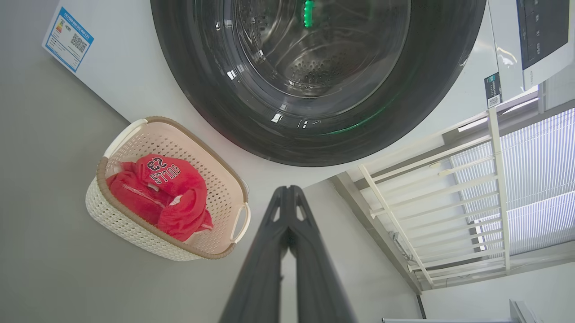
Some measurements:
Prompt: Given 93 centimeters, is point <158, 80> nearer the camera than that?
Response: Yes.

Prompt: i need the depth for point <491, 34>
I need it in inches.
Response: ~12.9 inches.

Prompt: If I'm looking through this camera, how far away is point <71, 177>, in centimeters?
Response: ~38.8 centimeters.

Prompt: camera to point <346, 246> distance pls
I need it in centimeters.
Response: ~140.9 centimeters.

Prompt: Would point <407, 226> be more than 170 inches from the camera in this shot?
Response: No.

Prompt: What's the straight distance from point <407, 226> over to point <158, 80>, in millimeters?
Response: ~2253 millimeters.

